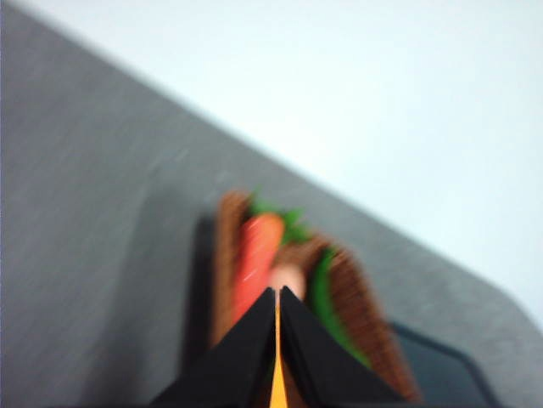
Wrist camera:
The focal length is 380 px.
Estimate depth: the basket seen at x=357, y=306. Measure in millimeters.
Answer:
425
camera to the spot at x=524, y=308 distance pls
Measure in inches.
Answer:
43.1
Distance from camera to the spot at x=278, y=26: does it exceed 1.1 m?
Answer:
no
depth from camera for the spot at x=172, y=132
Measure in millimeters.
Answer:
608
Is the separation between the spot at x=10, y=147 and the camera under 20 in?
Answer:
yes
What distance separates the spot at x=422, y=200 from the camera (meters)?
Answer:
0.896
